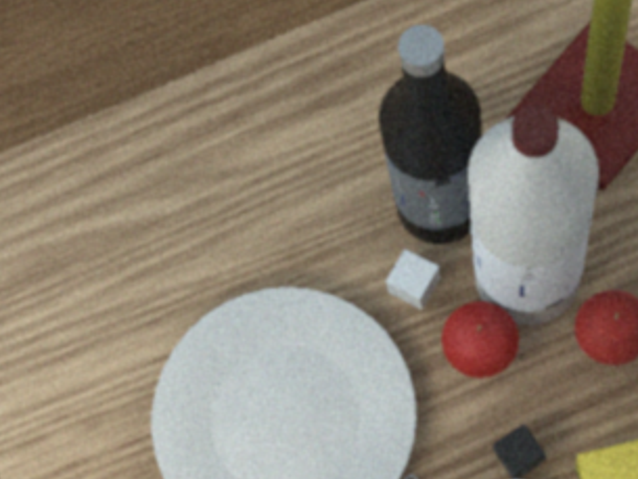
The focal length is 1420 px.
What depth would a depth sensor at the camera report for the spot at x=559, y=103, in inches? A rough figure will do. 48 inches
I'm checking: the spot at x=624, y=350 further than 70 inches from the camera? Yes or no? no
Checking: how far is the spot at x=392, y=379 from my camera right now, in inches? A rough figure will do. 46 inches
What is the distance between the camera and the spot at x=302, y=390, in inches? A rough figure will do. 47 inches
Work out how far the spot at x=310, y=350 is from the camera's viewpoint. I need it in inches. A rough figure will do. 47 inches
Find the distance between the spot at x=559, y=103 and the spot at x=392, y=379. I need it in inches. A rough figure will do. 11 inches
In this photo, does the spot at x=595, y=90 lie less than 100 inches from the point the shot was taken from? Yes or no? yes
